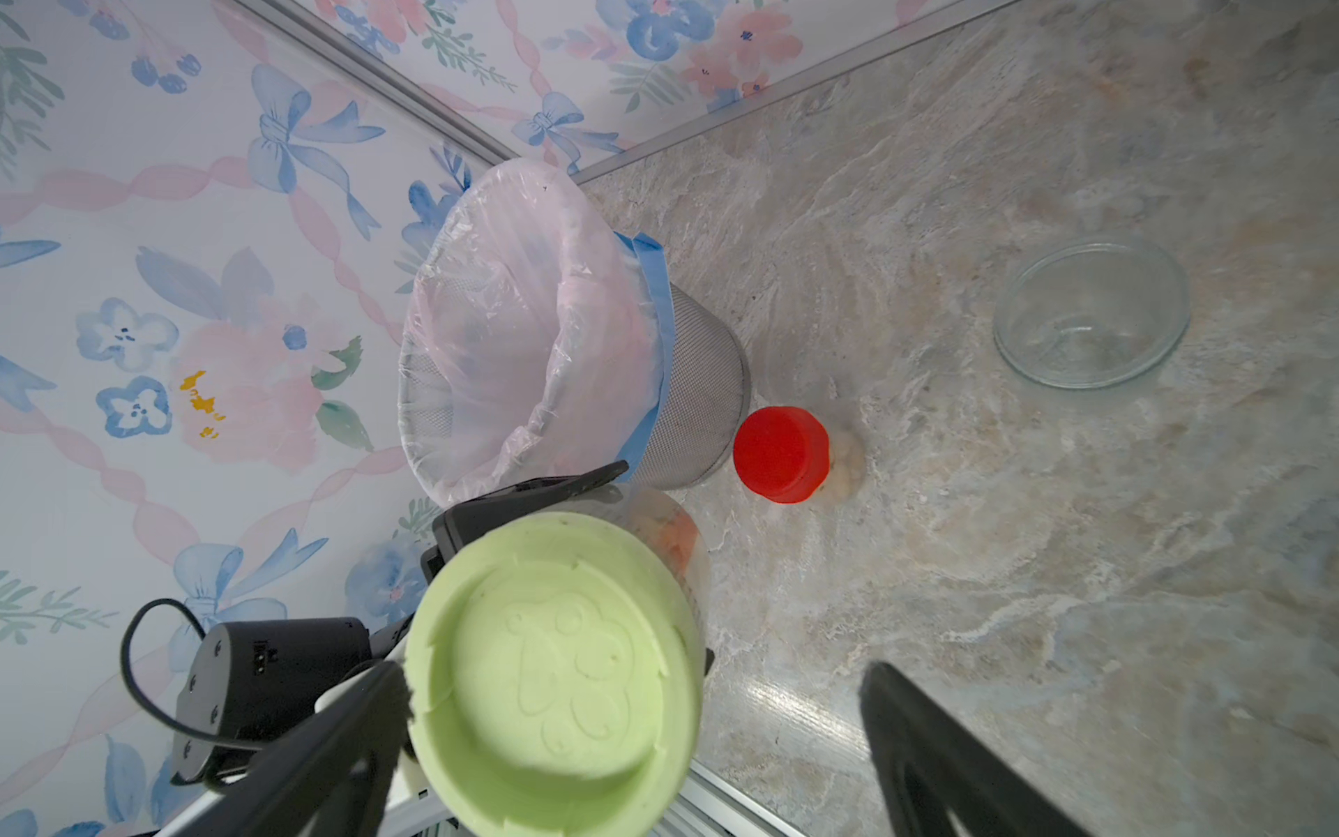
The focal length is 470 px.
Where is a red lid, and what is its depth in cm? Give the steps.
Position in the image: (783, 463)
Opposite edges: (733, 455), (828, 455)
Span in the image = 828 - 733 = 95 px
True span: about 7.2 cm
Distance = focal length * true span / span in the image = 470 * 7.2 / 95 = 35.6 cm
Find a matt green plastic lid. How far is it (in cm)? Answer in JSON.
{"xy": [555, 678], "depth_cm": 10.8}
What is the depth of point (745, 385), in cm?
51.7
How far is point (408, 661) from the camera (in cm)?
11.0
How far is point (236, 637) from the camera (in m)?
0.210
